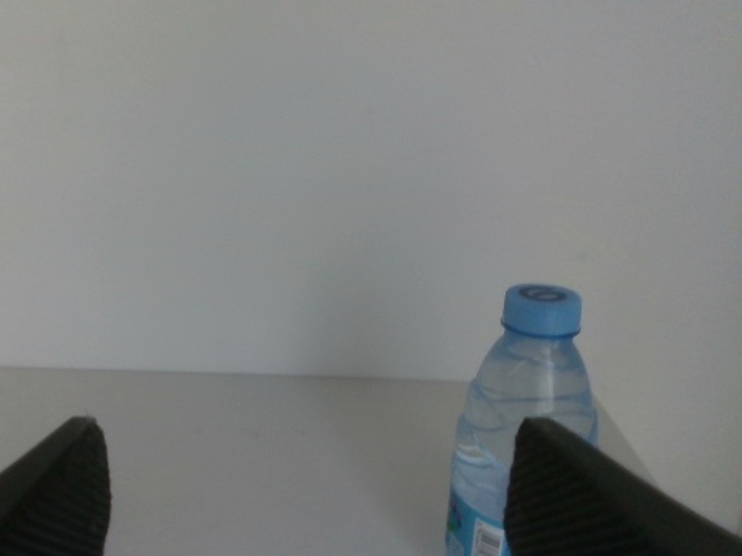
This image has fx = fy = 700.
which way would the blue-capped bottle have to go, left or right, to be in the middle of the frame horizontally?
Left.
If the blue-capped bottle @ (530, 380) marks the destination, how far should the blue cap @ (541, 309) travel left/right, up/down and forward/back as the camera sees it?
Left 0.1 inches, down 1.2 inches, forward 0.3 inches.
